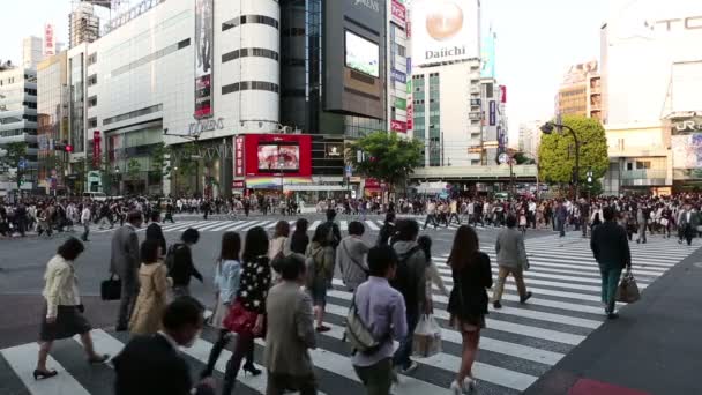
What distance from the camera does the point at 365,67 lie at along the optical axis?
6962 cm

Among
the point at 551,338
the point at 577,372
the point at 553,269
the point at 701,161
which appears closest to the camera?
the point at 577,372

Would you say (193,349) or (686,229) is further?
(686,229)

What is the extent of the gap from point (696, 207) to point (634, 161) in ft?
152

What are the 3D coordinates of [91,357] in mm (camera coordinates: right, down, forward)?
(-2937, 1812, 6129)

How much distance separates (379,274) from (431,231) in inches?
930

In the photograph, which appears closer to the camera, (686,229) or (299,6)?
(686,229)

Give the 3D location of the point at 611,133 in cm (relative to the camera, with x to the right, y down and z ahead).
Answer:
(3354, -826, 6969)

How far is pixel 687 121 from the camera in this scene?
204ft

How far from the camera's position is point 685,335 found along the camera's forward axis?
734 centimetres

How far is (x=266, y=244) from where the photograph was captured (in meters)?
5.30

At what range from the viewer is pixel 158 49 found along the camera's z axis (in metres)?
74.0

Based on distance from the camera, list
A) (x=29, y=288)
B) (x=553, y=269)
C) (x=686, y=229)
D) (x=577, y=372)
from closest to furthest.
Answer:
(x=577, y=372), (x=29, y=288), (x=553, y=269), (x=686, y=229)

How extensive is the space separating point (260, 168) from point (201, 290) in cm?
5080

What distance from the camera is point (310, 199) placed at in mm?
62594

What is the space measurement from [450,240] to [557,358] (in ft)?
52.1

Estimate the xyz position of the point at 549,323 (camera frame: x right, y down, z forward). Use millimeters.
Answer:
(2974, 1899, 8125)

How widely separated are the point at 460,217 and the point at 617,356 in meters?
33.3

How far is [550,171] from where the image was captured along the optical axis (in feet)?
194

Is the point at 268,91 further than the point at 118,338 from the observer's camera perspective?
Yes

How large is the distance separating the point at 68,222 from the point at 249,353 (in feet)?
85.4

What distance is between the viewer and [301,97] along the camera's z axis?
64750 mm

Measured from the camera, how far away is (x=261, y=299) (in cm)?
505
